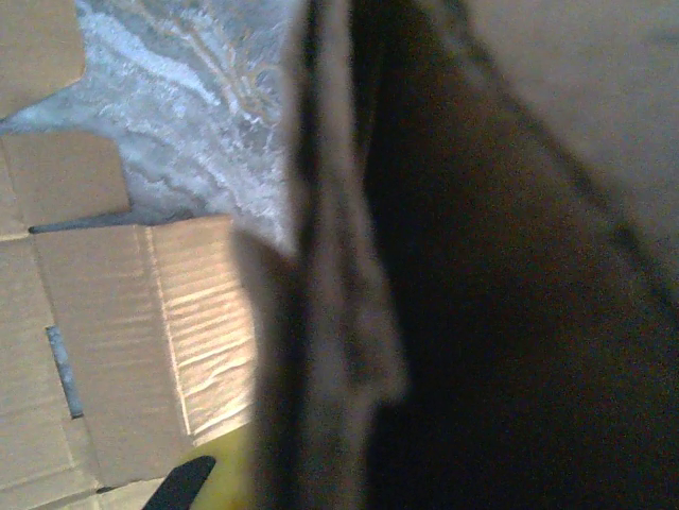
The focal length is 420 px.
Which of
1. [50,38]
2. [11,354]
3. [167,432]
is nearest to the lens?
[50,38]

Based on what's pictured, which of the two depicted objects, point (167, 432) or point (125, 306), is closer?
point (125, 306)

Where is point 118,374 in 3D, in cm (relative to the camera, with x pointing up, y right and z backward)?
(-7.0, -13.4, -24.3)

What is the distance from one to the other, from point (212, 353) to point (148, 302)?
51mm

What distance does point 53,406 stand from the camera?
0.764ft

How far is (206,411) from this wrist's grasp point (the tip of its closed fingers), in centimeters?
21.1

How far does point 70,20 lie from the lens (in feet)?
0.649

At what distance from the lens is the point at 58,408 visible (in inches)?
9.22

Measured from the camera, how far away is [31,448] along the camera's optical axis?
9.17 inches

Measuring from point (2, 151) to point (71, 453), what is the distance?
0.564 ft

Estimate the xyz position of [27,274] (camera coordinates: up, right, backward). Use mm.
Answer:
(-10, -165, -214)

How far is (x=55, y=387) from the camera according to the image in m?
0.231

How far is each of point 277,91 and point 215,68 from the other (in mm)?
36

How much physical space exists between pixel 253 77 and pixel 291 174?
0.060 metres

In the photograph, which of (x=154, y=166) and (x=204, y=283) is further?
(x=204, y=283)

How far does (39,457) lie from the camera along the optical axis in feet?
0.774

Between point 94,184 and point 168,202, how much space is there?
0.120 ft

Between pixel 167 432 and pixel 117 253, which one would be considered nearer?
pixel 117 253

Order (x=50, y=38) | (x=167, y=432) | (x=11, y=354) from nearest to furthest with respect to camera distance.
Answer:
(x=50, y=38)
(x=11, y=354)
(x=167, y=432)

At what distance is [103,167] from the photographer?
0.217 m

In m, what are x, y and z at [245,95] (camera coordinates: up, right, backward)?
(0.092, -0.057, -0.238)

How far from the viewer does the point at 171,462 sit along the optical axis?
10.55 inches

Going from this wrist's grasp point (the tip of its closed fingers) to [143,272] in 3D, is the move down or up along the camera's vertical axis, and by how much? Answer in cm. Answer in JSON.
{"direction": "up", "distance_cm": 2.5}

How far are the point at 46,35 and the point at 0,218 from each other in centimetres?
9.1

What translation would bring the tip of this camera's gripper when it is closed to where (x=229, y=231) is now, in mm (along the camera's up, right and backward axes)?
(50, -71, -159)

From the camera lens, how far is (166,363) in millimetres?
253
